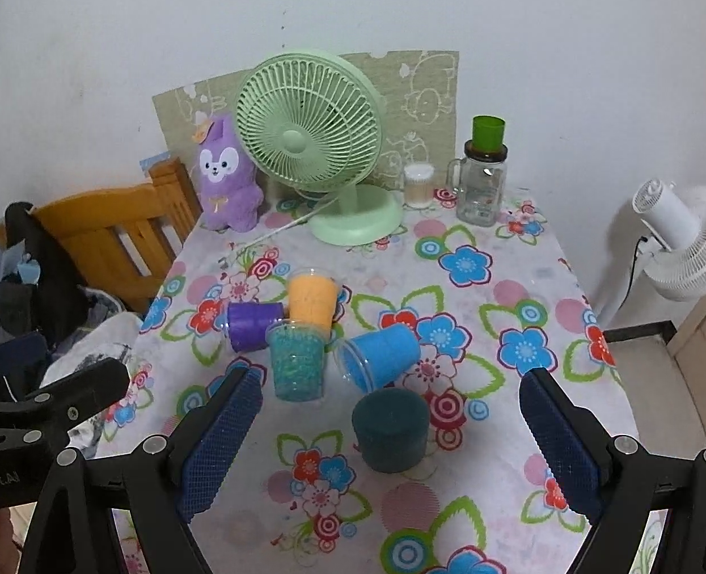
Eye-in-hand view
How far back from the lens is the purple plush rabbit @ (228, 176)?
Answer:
23.3 in.
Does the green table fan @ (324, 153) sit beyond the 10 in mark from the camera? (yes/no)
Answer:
Yes.
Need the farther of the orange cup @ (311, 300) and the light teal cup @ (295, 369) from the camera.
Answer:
The orange cup.
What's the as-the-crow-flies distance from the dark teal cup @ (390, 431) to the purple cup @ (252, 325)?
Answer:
9.2 in.
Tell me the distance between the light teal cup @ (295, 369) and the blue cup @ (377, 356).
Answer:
3.6 in.
